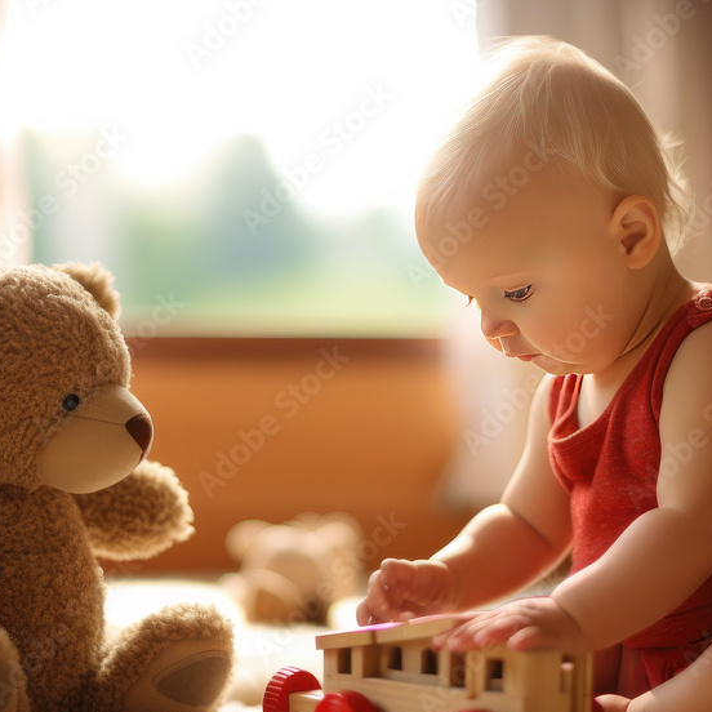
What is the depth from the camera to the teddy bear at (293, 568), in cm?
147.1
